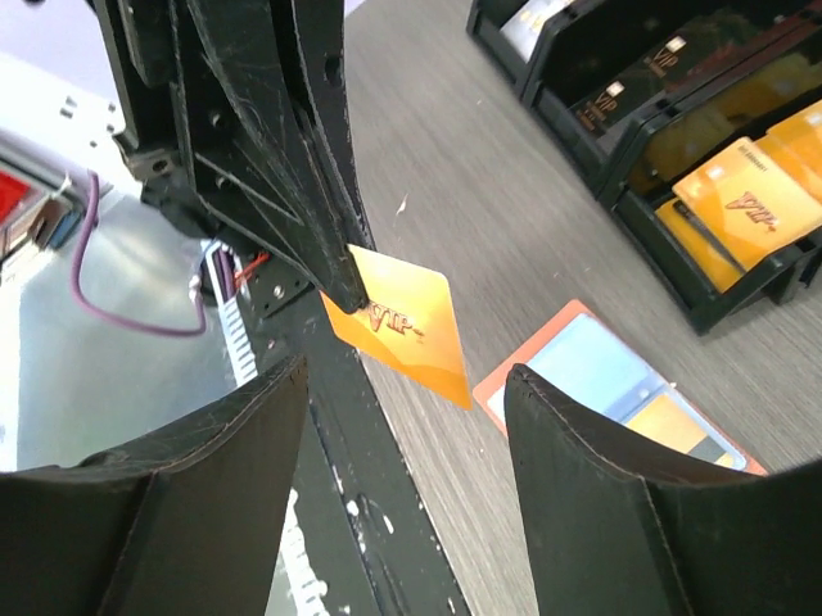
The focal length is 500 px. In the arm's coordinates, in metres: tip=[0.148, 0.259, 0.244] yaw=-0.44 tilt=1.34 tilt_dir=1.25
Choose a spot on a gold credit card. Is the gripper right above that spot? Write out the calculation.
Gold credit card: pixel (754, 208)
Spot straight below the gripper: (437, 389)
Offset right in the picture ≈ 0.148 m
Offset up in the picture ≈ 0.148 m
Picture right, in the arm's axes = (cos(yaw), sin(yaw)) = (cos(-0.44), sin(-0.44)) = (0.905, -0.426)
Picture up, in the arm's axes = (-sin(yaw), cos(yaw)) = (0.426, 0.905)
Move = offset right × picture right + offset up × picture up = 0.148 × (0.905, -0.426) + 0.148 × (0.426, 0.905) = (0.197, 0.071) m
Goal = tip + move = (0.148, 0.259) + (0.197, 0.071) = (0.345, 0.330) m
Distance to move = √(0.197² + 0.071²) = 0.209 m
Lined up (within 0.02 m)? 0.209 ≥ 0.02, so no
